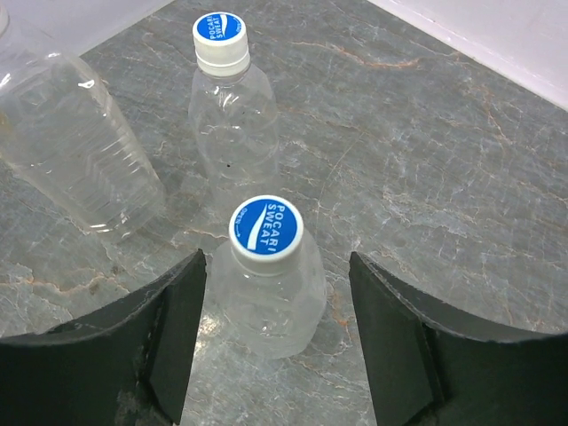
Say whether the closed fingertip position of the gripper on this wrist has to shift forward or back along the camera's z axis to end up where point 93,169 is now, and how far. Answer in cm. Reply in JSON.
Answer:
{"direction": "forward", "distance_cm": 11.5}

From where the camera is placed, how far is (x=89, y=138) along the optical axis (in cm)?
24.3

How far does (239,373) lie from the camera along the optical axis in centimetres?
30.4

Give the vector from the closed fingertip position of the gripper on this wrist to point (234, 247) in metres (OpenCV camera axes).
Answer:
(-0.016, -0.008, -0.016)

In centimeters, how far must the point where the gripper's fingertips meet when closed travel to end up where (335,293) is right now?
20.2

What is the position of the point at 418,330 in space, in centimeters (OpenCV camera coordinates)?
(3.0, 2.6, 7.6)

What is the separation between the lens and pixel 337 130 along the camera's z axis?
0.422m

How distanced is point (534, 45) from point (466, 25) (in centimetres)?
9.2

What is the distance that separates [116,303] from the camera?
9.4 cm

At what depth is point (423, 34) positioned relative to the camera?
0.501 metres

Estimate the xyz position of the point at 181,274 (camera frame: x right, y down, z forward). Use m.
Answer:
(-0.034, 0.021, 0.117)

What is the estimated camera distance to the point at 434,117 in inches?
17.08

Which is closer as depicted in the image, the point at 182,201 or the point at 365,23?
the point at 182,201

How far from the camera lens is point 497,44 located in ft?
1.560

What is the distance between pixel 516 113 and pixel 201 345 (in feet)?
1.532

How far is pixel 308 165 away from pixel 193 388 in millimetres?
253

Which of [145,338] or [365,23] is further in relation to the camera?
[365,23]

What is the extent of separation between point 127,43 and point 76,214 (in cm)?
30.7

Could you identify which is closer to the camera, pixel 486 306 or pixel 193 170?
pixel 486 306

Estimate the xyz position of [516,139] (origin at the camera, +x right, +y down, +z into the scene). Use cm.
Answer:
(28.7, -9.1, 42.2)

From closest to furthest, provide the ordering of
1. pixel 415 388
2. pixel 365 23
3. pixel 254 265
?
pixel 415 388, pixel 254 265, pixel 365 23

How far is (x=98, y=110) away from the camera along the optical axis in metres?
0.239

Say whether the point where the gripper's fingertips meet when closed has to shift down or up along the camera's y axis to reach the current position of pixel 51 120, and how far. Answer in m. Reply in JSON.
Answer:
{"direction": "up", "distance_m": 0.080}

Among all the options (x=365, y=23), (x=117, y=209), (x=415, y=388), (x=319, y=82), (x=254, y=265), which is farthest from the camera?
(x=365, y=23)

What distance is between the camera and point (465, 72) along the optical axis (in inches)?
18.51

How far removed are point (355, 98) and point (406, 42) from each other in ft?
0.449

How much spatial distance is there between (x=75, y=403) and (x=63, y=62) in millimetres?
225
